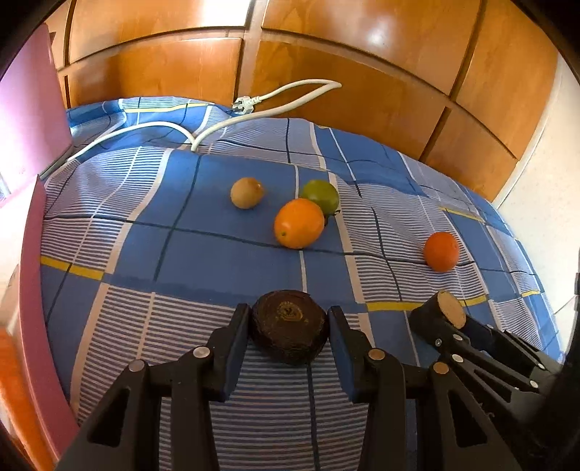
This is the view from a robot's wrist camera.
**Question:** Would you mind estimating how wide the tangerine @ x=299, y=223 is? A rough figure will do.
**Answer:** around 33 millimetres

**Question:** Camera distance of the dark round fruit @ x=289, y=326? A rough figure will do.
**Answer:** around 103 millimetres

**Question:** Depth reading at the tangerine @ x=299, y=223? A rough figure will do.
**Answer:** around 148 millimetres

